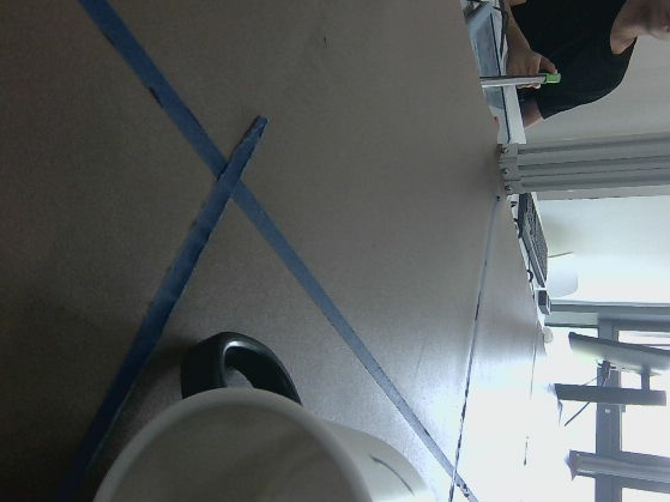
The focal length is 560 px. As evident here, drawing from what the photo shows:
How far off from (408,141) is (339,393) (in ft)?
0.661

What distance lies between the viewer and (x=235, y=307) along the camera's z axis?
0.784 feet

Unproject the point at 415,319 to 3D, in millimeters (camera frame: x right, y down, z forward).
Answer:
(62, 53, 431)

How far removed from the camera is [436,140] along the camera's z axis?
1.590 feet

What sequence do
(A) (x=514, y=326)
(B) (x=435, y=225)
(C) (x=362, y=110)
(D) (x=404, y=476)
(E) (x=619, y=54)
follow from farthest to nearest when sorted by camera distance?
(E) (x=619, y=54) → (A) (x=514, y=326) → (B) (x=435, y=225) → (C) (x=362, y=110) → (D) (x=404, y=476)

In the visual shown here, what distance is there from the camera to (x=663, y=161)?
608 mm

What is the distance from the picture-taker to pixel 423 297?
17.65 inches

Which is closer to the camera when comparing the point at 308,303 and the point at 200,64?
the point at 200,64

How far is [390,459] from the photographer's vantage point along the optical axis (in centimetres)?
18.1

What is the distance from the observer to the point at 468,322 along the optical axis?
0.568 m

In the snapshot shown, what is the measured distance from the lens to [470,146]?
581mm

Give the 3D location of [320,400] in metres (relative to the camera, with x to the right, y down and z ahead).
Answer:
(-0.008, 0.081, 0.302)

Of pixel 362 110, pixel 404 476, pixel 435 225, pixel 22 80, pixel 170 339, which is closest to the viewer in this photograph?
pixel 22 80

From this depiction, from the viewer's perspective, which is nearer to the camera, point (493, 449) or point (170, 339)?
point (170, 339)

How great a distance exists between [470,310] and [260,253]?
36.7cm

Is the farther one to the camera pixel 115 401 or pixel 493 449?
pixel 493 449

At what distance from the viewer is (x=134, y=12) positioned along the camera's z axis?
19.2cm

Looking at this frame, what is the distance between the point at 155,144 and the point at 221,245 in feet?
0.166

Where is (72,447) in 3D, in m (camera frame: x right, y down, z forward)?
(-0.078, 0.059, 0.169)

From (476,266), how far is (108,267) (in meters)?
0.476

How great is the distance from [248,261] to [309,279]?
5.3cm

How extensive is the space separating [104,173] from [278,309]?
0.113 meters

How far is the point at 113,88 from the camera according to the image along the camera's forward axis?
184mm
